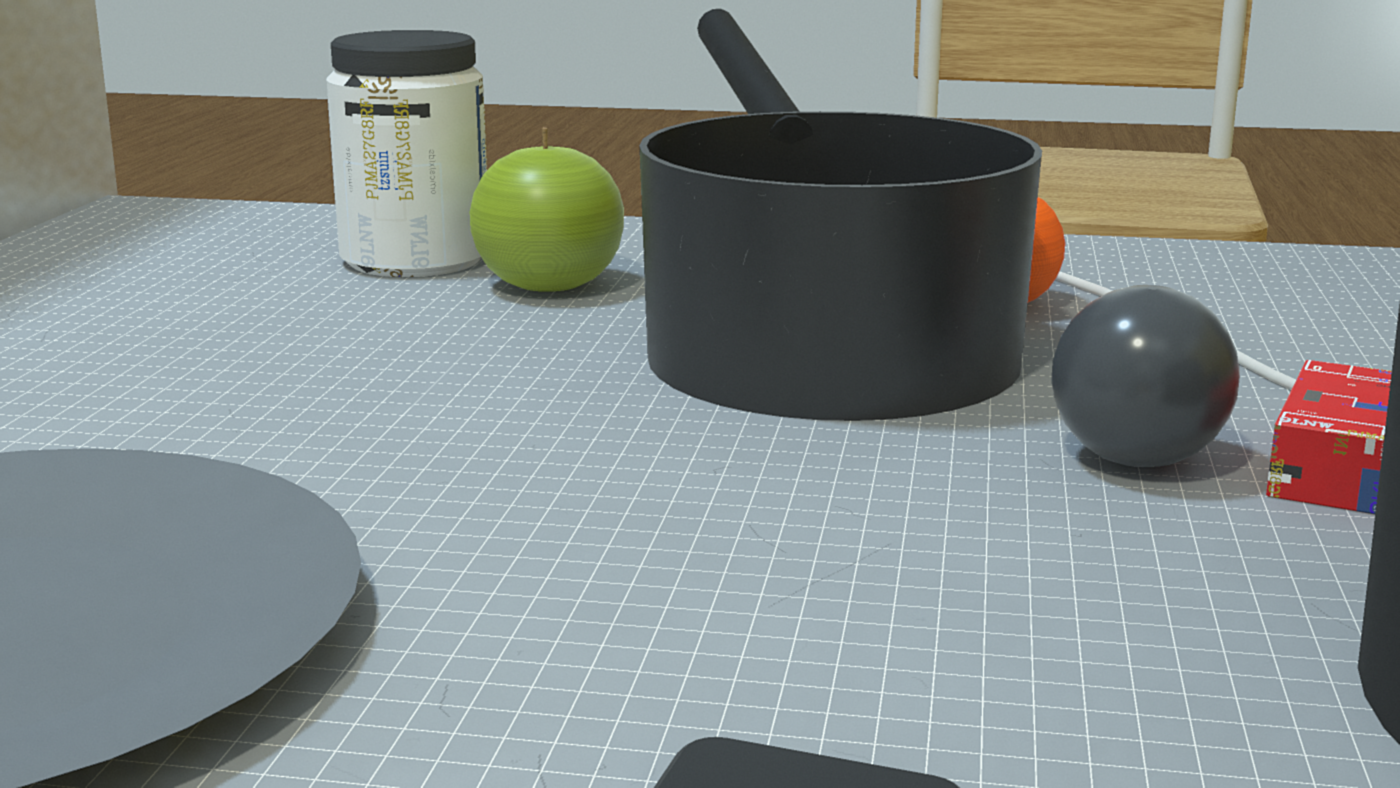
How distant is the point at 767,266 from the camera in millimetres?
647

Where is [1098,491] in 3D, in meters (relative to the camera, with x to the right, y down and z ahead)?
(0.142, 0.035, 0.594)

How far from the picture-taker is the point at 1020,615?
1.646 feet

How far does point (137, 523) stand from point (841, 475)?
0.24 metres

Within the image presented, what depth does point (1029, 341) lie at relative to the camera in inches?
30.03

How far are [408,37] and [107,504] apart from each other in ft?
1.25

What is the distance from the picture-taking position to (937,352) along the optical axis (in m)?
0.66

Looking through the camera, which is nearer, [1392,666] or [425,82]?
[1392,666]

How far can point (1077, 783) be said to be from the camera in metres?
0.41

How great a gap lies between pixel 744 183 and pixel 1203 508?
20.8 cm

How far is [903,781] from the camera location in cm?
40.0

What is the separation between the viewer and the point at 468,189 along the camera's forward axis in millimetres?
864

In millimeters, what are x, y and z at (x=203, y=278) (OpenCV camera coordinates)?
(-258, -60, 864)

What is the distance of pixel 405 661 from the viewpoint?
0.47m

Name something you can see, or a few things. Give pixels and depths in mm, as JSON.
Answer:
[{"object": "pot", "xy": [833, 256], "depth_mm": 639}]

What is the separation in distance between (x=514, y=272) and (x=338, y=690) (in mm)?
385

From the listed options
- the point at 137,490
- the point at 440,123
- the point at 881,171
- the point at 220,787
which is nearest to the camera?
the point at 220,787

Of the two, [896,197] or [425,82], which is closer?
[896,197]
